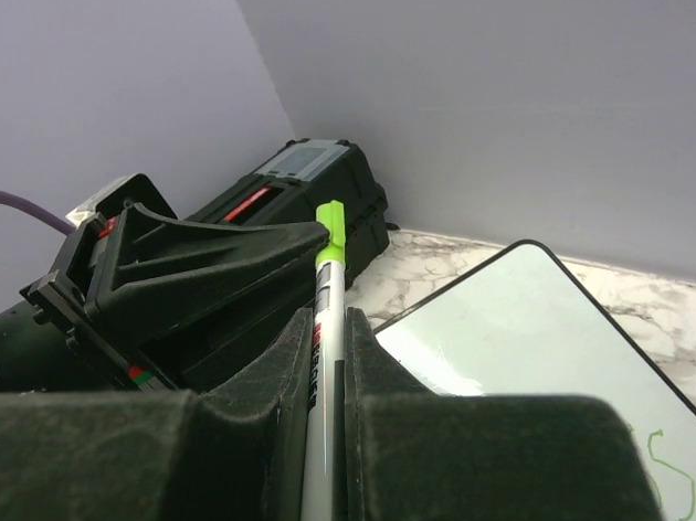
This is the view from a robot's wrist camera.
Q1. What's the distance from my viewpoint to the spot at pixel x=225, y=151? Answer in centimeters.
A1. 74.9 centimeters

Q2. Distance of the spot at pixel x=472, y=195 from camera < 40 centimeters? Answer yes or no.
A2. no

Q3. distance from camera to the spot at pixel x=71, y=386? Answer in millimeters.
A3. 171 millimeters

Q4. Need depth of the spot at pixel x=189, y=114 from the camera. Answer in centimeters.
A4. 68.8 centimeters

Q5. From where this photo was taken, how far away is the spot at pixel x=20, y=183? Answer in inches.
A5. 21.4 inches

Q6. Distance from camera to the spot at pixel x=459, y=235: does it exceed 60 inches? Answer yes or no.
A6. no

